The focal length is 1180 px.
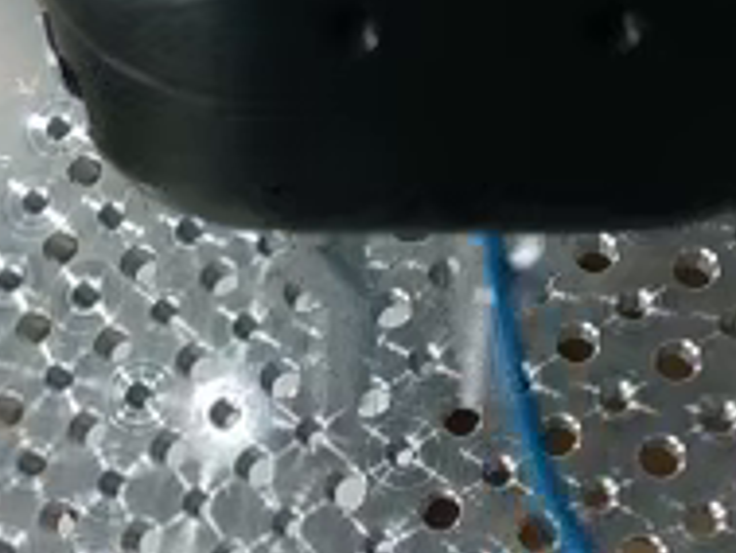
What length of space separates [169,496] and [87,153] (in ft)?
0.284

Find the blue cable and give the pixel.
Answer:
[547,492]

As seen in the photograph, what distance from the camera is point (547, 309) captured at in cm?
25.1

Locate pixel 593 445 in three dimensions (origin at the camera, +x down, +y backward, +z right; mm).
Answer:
(34, -240, 45)

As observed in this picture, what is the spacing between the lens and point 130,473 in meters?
0.253

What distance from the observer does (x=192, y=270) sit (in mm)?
268

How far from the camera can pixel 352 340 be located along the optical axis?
0.256 metres

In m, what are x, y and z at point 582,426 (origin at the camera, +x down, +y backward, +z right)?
(0.031, -0.242, 0.043)

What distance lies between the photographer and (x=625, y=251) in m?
0.252

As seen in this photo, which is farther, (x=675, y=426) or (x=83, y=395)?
(x=83, y=395)

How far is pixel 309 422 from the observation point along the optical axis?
25.1cm

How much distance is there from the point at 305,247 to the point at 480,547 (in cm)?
7.6

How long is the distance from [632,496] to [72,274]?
13.4 cm

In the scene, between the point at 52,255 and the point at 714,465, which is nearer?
the point at 714,465

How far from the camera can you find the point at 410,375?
0.251 m

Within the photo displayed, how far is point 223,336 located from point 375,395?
3.7 cm

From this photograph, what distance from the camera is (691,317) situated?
24.5 cm

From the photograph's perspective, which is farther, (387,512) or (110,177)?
(110,177)
